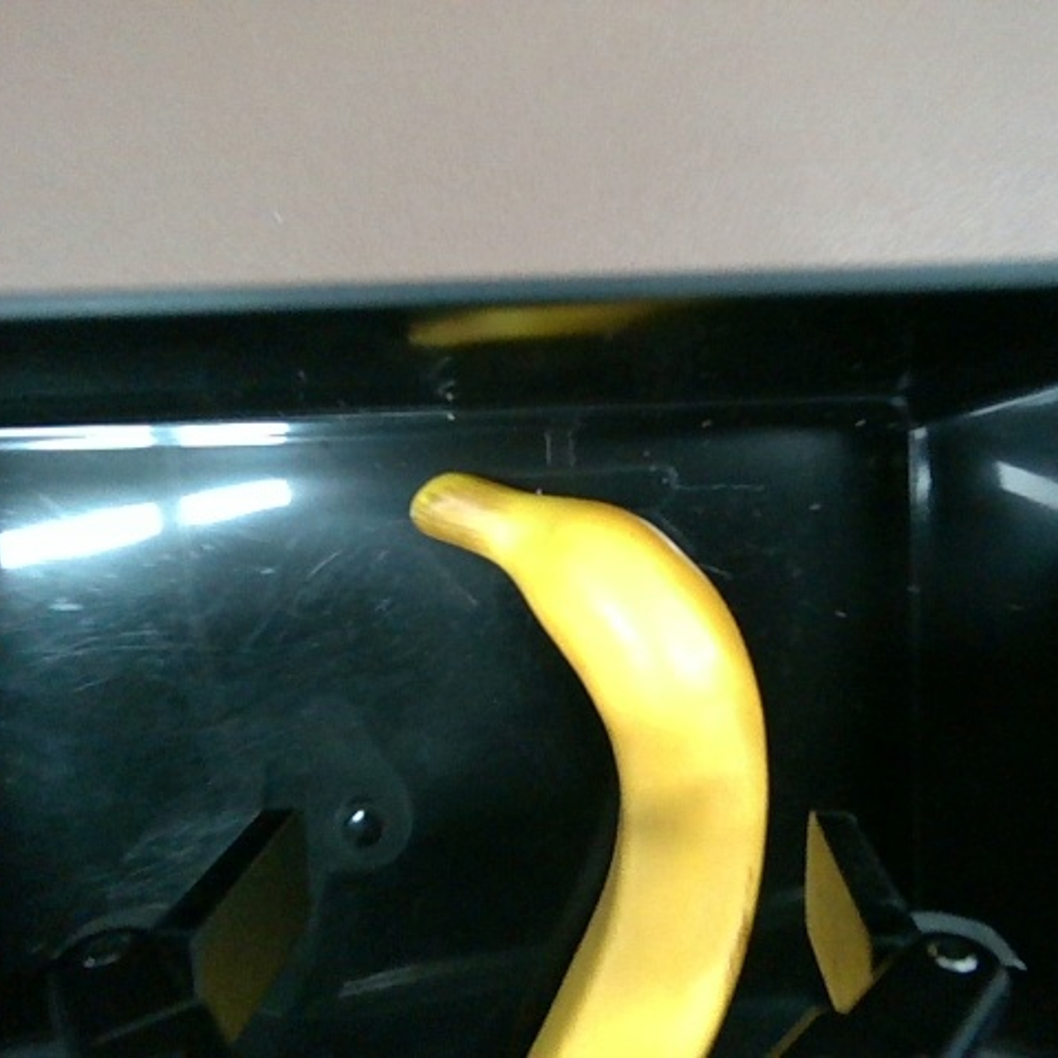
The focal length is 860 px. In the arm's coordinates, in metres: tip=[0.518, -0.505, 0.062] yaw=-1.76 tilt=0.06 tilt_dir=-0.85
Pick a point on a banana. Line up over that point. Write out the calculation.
Banana: at (660, 730)
Spot straight below the gripper: (564, 765)
Gap right in the image ≈ 0.022 m
Gap up in the image ≈ 0.019 m
Image right, in the arm's axes = (cos(yaw), sin(yaw)) = (cos(-1.76), sin(-1.76)) = (-0.188, -0.982)
Image up, in the arm's axes = (-sin(yaw), cos(yaw)) = (0.982, -0.188)
Move = gap right × image right + gap up × image up = 0.022 × (-0.188, -0.982) + 0.019 × (0.982, -0.188) = (0.015, -0.025) m
Target = tip + move = (0.518, -0.505) + (0.015, -0.025) = (0.533, -0.530) m
Length of the move = √(0.015² + (-0.025)²) = 0.029 m
Lined up before moving (within 0.02 m)? 0.029 ≥ 0.02, so no
